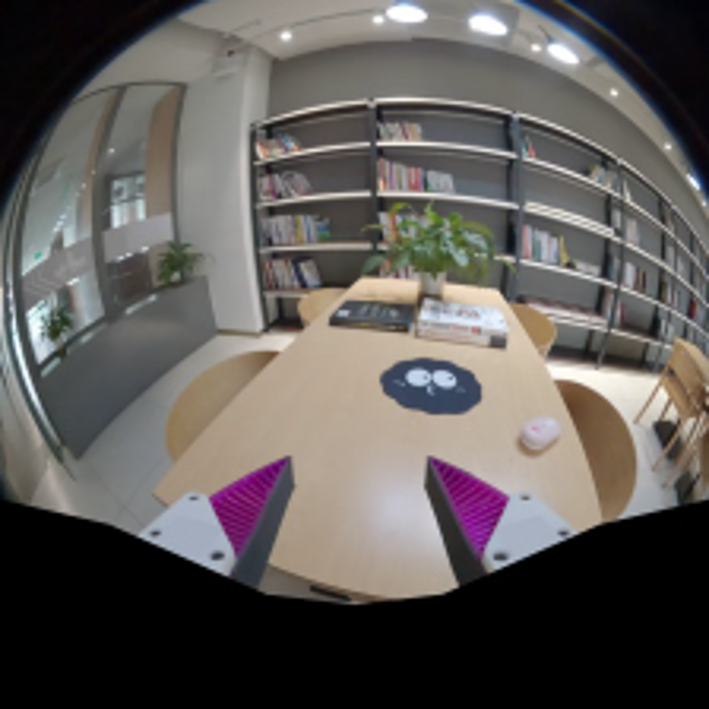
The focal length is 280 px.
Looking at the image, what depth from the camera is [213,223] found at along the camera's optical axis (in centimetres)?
223.9

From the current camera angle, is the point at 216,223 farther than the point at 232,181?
Yes

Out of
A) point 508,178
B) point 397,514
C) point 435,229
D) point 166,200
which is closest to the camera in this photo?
point 397,514

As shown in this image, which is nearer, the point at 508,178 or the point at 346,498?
the point at 346,498

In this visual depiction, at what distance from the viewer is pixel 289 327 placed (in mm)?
2828

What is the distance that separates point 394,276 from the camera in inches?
82.44

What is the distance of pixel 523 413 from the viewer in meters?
0.467

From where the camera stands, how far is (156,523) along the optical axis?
0.219 feet

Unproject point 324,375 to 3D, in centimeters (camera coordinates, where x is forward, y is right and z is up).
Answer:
(61.5, -6.8, -4.8)

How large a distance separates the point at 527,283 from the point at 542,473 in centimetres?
228.6

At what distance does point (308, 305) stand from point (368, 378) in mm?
677

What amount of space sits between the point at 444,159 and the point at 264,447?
2395mm

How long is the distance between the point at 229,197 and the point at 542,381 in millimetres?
2704

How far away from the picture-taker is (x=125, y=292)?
1.977m

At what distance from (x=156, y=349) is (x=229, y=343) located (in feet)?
2.583

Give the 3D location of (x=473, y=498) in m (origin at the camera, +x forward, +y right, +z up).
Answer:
(0.104, 0.053, -0.065)

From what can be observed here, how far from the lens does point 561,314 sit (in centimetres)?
181.5

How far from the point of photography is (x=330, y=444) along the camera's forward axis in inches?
17.07

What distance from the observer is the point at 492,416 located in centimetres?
47.0

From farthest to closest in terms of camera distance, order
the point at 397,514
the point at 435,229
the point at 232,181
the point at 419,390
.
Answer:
the point at 232,181, the point at 435,229, the point at 419,390, the point at 397,514

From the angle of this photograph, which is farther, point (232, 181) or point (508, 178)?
point (232, 181)

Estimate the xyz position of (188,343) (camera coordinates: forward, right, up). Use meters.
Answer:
(2.386, -1.650, 0.101)

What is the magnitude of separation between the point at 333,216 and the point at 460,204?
44.41 inches
